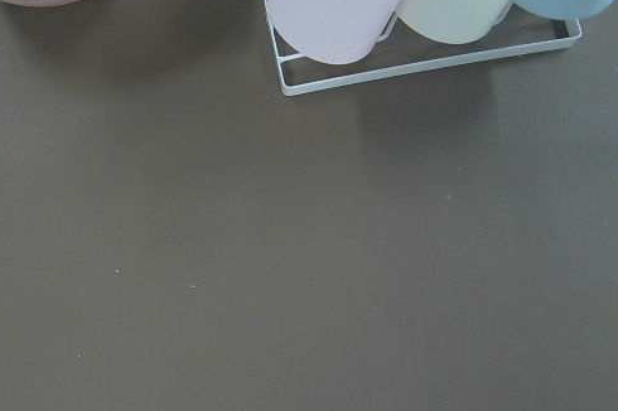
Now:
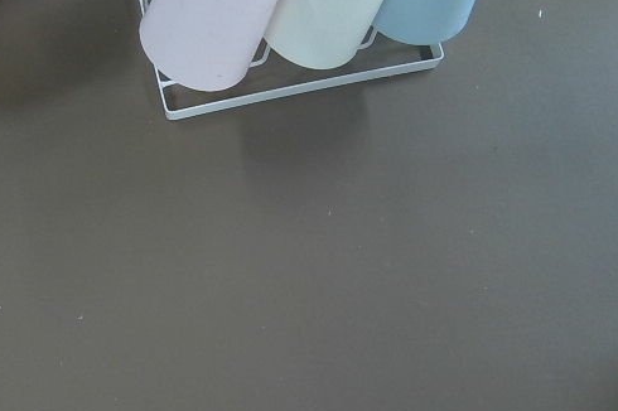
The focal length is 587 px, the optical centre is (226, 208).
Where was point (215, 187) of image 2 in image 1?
[329, 164]
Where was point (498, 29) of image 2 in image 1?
out of view
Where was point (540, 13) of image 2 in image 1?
out of view
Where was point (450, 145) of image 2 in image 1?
[585, 130]
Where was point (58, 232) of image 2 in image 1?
[173, 203]
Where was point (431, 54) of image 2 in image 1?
[567, 33]
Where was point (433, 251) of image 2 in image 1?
[560, 241]
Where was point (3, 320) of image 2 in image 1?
[119, 284]
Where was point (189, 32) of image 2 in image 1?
[322, 2]
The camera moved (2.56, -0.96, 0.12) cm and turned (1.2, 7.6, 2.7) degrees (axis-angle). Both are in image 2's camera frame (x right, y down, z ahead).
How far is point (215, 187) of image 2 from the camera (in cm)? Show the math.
Match in image 1: (329, 164)
Lens distortion: small
With the camera's turn undone = (329, 164) rotated by (-1.2, -7.6, -2.7) degrees = (248, 174)
Shift in x = 248 - 215 = 33 px
Pixels from centre = 248 - 226 = 22 px
Depth = (focal length · move right - pixels from centre · move ahead) / shift = (587 · 2.56 - 22 · 0.12) / 33 = (1502.72 - 2.64) / 33 = 1500.08 / 33 = 45.5 cm
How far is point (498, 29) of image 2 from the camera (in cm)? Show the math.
Match in image 1: out of view, so can't triangulate
Estimated depth ≈ 49.4 cm
